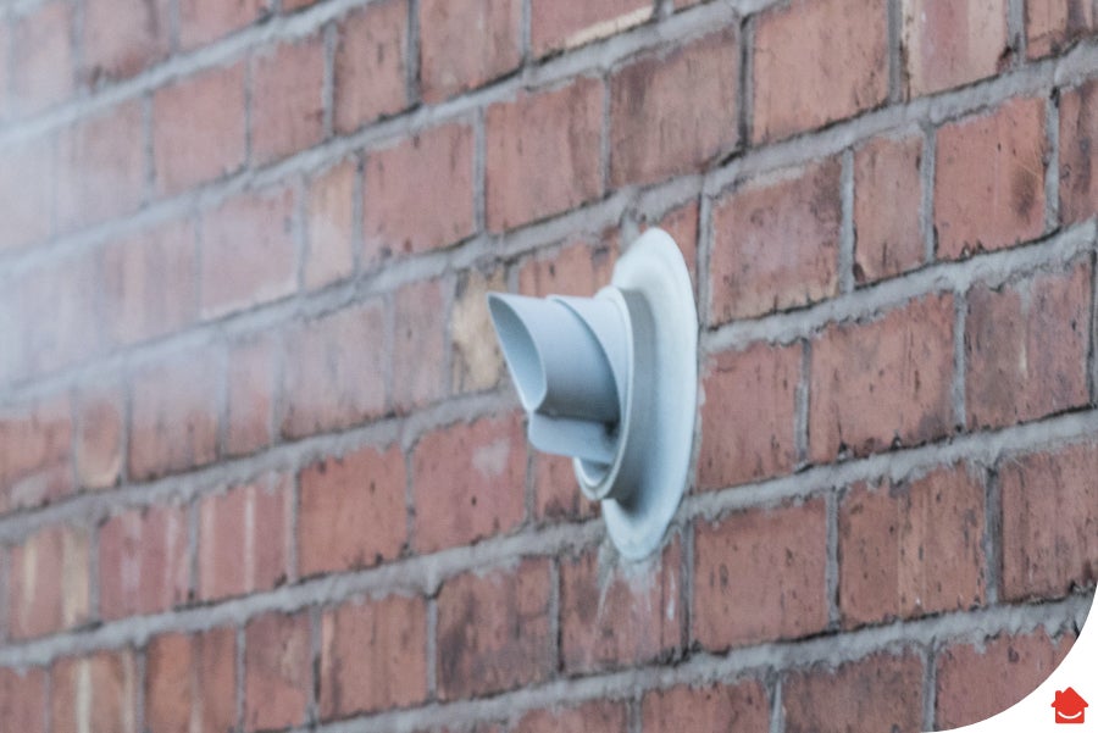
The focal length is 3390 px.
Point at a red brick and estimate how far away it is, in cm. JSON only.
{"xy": [1027, 348], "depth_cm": 152.2}
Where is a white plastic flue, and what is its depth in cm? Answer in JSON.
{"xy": [613, 386], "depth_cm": 171.6}
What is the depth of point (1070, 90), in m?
1.516
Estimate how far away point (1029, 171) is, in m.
1.530
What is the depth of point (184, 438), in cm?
203.7
